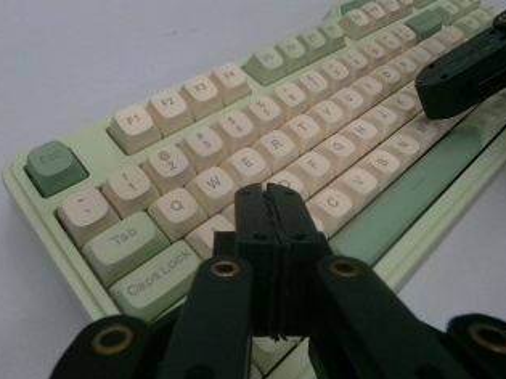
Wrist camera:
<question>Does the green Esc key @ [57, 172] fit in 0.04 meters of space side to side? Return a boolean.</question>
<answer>true</answer>
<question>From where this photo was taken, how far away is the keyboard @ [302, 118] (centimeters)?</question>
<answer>Depth: 17.4 centimeters.</answer>
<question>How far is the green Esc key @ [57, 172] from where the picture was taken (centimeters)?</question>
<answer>Estimated at 13.5 centimeters.</answer>
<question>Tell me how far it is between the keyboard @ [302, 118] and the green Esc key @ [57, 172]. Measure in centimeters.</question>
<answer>About 11.5 centimeters apart.</answer>
